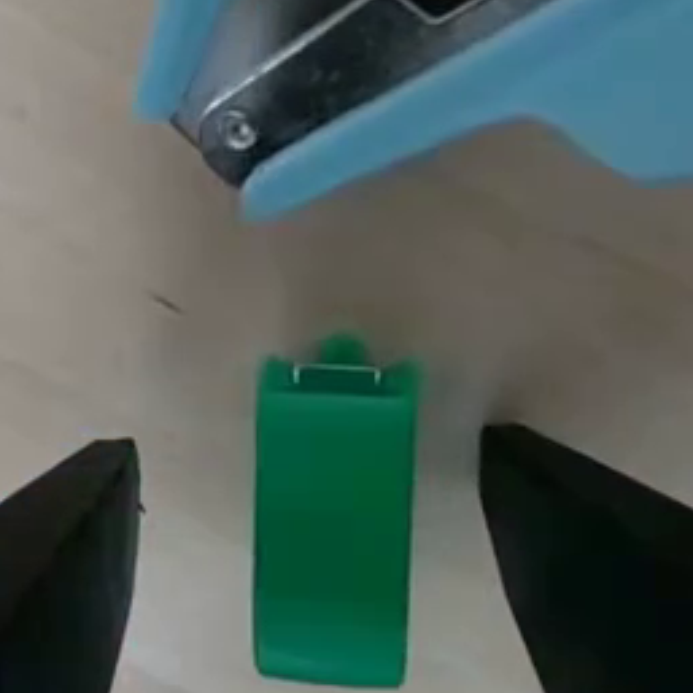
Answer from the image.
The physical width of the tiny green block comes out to 0.016 m.
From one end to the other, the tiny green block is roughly 0.037 m.
